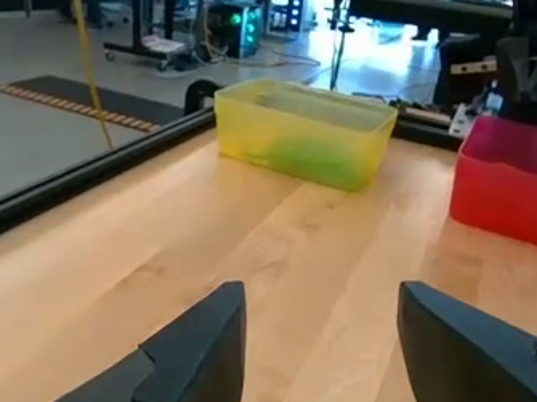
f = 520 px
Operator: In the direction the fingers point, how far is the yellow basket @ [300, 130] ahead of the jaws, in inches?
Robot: 17.4 inches
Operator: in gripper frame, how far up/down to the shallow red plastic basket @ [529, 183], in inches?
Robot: 2.7 inches down
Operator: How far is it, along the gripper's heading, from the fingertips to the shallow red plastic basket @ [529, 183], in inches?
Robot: 13.8 inches
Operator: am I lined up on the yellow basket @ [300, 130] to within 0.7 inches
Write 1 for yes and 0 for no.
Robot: 0
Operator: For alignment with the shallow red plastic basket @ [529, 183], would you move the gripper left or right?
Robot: right
